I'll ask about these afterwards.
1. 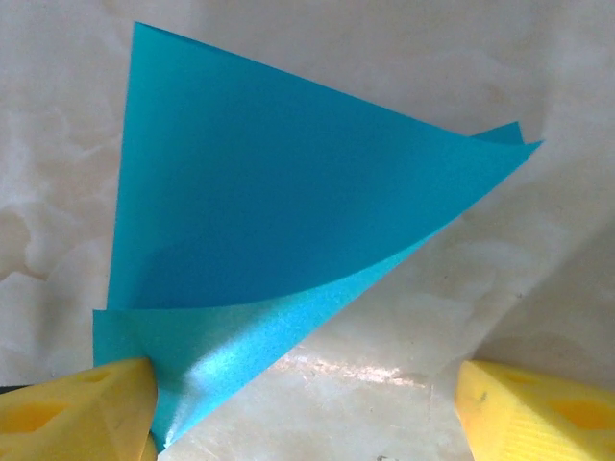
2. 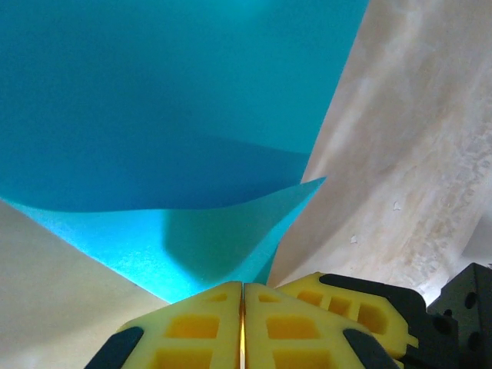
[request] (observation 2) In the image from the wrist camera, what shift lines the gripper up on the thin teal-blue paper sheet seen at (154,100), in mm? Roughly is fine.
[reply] Adjust 21mm left and 59mm up.
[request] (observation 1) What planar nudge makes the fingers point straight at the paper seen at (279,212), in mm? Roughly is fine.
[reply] 8mm left and 35mm up should do it.
